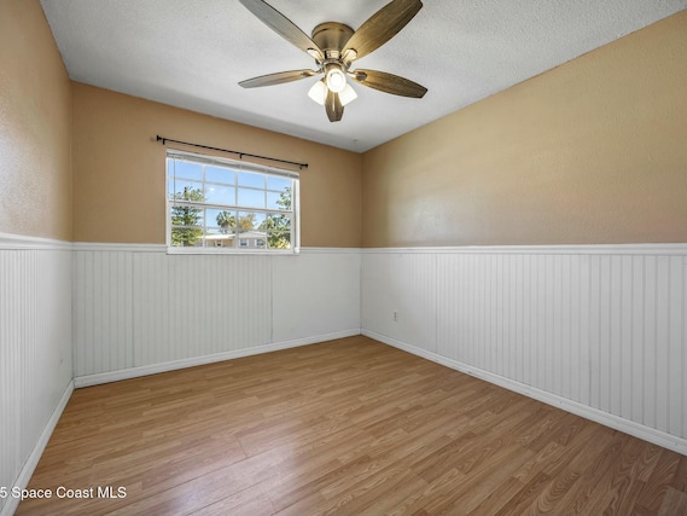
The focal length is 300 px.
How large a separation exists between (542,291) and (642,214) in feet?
2.52

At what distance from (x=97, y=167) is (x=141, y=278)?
1.00 metres

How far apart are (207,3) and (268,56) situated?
1.63 ft

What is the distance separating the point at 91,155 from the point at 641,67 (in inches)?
158

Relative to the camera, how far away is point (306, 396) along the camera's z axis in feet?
7.64

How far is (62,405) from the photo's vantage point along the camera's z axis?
2121 mm

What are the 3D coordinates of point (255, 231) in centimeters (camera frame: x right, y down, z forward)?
(-100, -30, 345)

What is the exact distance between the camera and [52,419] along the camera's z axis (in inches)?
74.9

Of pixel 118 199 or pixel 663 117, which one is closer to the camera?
pixel 663 117

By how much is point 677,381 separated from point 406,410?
158cm

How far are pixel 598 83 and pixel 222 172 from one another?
325cm

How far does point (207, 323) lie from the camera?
3.05 meters

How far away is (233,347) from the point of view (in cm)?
320

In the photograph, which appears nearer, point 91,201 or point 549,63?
point 549,63

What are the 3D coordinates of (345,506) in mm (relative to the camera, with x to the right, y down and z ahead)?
(13, 1092, 1317)

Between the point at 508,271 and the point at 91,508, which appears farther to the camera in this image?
the point at 508,271

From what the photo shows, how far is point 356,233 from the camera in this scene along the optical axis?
163 inches

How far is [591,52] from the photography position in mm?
2022

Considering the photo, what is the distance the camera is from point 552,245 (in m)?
2.22

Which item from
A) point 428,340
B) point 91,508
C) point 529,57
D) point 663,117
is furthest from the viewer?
point 428,340

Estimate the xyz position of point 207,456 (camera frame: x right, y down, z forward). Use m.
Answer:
(-0.74, 1.08, 1.65)

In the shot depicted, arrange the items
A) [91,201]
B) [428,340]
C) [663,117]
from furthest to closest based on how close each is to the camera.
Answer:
[428,340], [91,201], [663,117]

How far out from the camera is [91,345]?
2.54 meters
